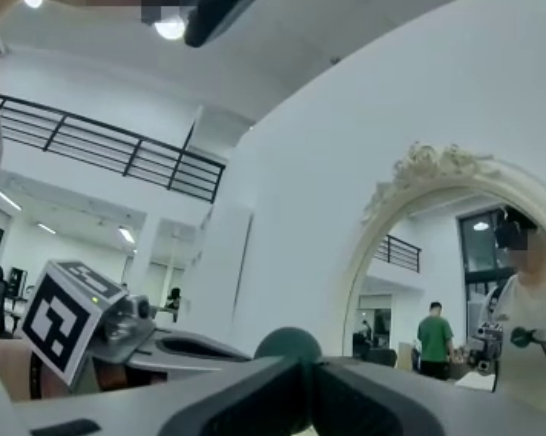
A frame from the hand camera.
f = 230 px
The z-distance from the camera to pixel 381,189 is 0.47 m.
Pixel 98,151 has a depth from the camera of 3.45 m.
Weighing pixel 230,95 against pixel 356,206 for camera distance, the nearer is pixel 356,206.
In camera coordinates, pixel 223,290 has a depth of 1.31 m.
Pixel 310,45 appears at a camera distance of 3.84 m.
